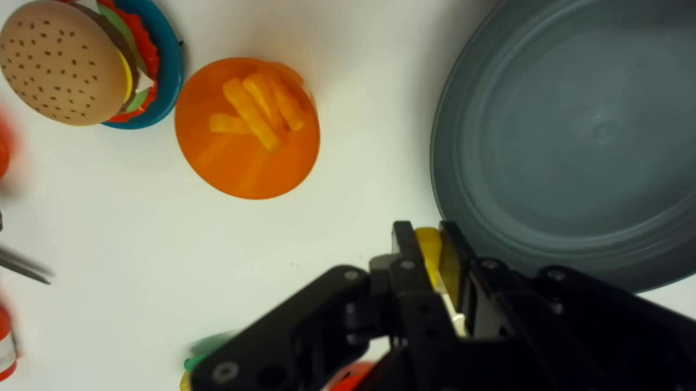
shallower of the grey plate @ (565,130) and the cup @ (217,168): cup
